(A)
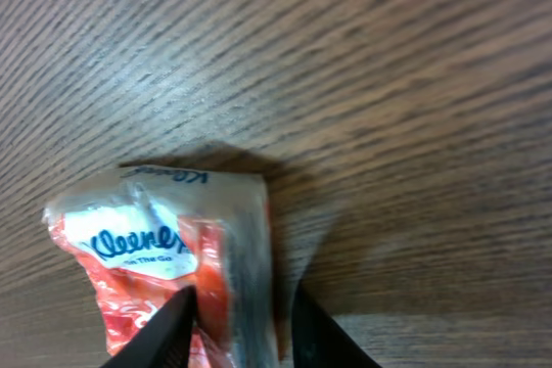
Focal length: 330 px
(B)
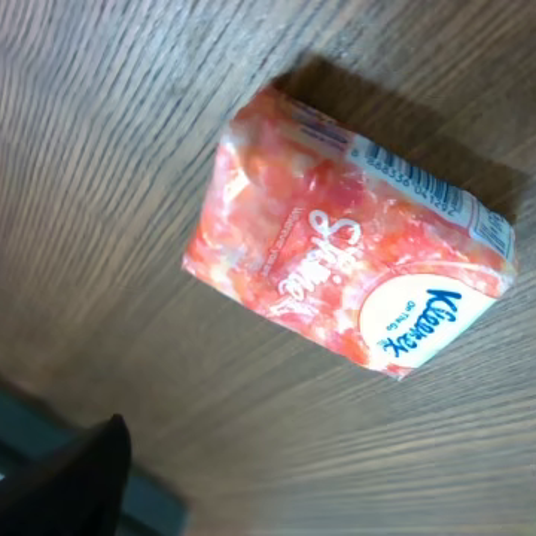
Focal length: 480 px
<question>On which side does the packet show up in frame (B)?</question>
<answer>Right</answer>
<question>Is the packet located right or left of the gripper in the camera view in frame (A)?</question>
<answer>Left</answer>
